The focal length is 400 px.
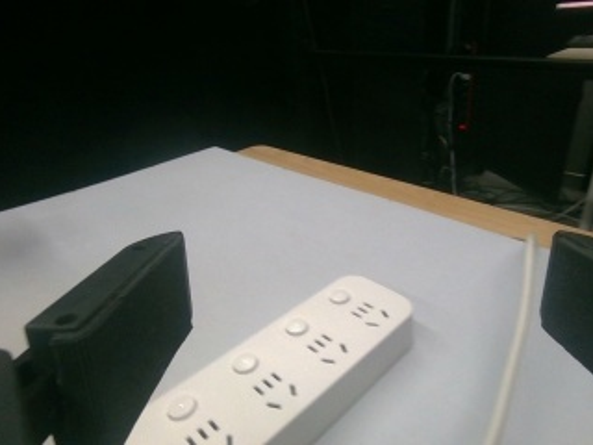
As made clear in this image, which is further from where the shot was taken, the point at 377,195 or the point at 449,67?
the point at 449,67

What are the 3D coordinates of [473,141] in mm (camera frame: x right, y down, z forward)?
(953, -434, 2106)

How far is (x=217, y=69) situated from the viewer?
134.0cm

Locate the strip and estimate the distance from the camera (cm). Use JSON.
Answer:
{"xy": [290, 369], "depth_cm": 24.1}

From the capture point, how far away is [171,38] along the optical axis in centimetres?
116.9

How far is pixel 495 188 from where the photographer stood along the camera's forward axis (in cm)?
199.7

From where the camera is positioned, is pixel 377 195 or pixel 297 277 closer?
pixel 297 277

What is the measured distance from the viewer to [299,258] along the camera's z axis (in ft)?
1.341

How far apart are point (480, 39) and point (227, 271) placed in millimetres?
1986

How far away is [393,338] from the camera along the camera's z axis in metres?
0.267

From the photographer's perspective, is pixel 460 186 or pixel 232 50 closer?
pixel 232 50

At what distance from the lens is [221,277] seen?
0.388 metres

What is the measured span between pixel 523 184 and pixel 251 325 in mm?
2012

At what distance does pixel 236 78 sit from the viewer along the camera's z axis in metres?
1.418

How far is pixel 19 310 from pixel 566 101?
2.014 metres

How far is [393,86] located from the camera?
156.2 cm

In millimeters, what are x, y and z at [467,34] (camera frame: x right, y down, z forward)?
(827, -907, 1882)

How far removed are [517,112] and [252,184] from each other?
1766 millimetres
